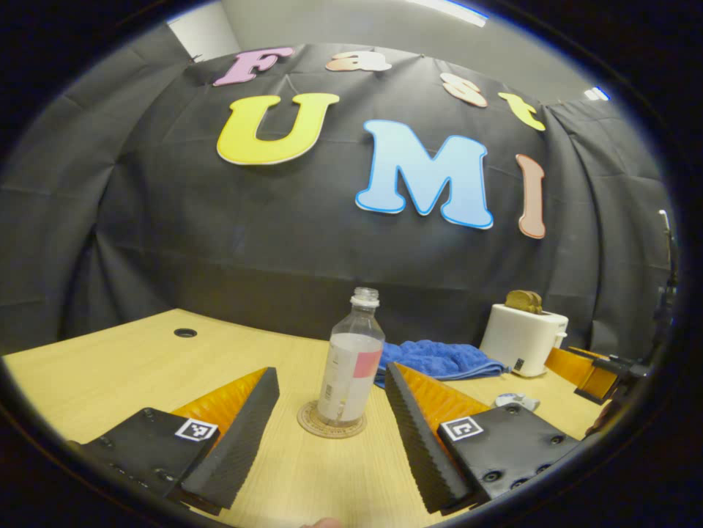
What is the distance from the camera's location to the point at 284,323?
547 millimetres

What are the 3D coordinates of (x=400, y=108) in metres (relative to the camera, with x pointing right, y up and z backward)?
(0.158, 0.517, -0.535)

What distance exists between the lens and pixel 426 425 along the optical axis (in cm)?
7.6

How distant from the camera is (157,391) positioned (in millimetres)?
197

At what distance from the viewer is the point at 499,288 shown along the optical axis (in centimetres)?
56.8

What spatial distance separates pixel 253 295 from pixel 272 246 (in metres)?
0.146

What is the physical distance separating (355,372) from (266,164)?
0.564 metres

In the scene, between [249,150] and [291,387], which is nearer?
[291,387]

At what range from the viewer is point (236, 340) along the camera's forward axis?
460 millimetres

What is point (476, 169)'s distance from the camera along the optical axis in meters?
0.550

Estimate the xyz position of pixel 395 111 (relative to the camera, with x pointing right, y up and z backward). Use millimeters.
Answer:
(142, 499, -534)

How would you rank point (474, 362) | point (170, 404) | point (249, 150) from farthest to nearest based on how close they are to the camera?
1. point (249, 150)
2. point (474, 362)
3. point (170, 404)

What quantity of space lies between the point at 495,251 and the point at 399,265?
29.2 cm

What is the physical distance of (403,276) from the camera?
0.546 meters

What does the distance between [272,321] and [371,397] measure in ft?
1.098

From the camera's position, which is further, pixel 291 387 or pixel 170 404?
pixel 291 387

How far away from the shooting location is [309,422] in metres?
0.232
